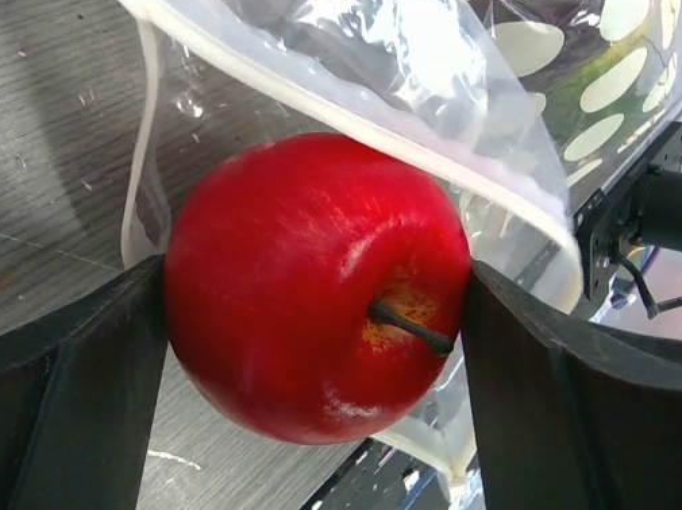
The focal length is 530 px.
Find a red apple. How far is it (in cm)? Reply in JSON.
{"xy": [313, 227], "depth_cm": 10.4}
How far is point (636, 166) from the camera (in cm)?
42.6
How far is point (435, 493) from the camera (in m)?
0.31
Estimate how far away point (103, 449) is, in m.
0.10
